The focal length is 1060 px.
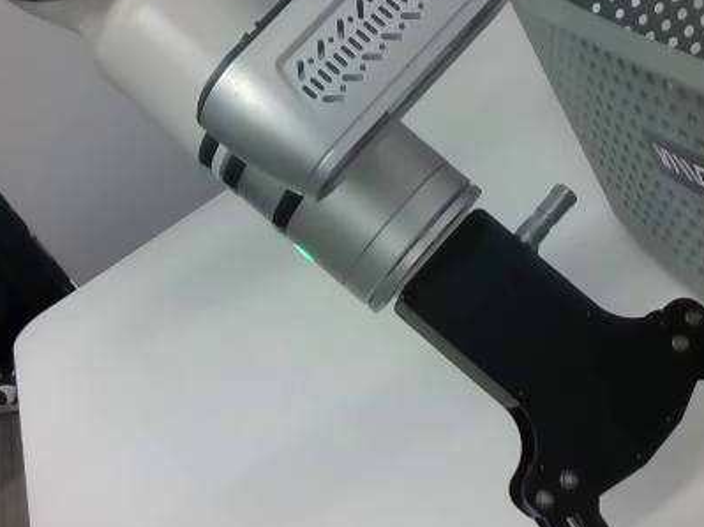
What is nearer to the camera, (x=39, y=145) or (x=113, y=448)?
(x=113, y=448)

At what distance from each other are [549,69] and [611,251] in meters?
0.114

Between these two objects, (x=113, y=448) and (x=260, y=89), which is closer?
(x=260, y=89)

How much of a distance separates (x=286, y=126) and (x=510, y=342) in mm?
102

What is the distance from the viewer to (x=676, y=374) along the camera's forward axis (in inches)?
13.03

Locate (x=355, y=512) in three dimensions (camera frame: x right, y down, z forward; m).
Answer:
(0.002, 0.115, 0.494)

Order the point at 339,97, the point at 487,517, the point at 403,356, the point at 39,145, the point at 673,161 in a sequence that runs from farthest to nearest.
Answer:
the point at 39,145 > the point at 403,356 > the point at 487,517 > the point at 673,161 > the point at 339,97

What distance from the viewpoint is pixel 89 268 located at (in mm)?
954

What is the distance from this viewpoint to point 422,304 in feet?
1.112

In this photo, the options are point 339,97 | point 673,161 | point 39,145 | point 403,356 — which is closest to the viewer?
point 339,97

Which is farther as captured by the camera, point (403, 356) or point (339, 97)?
point (403, 356)

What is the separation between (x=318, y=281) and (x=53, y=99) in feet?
1.133

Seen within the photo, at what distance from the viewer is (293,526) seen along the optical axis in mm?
509

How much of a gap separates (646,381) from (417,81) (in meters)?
0.119

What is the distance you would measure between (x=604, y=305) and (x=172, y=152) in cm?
51.4

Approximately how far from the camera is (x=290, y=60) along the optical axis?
0.958 feet

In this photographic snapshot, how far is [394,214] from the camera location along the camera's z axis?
33.3 cm

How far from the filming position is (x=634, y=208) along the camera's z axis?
18.67 inches

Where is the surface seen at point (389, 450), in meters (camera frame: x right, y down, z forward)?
(0.018, 0.090, 0.514)

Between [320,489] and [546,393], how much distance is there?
21.2cm

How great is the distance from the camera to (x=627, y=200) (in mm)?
478

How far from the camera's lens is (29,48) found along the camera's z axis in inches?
33.84

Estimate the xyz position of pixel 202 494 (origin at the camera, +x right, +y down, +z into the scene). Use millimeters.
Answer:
(-79, 121, 562)
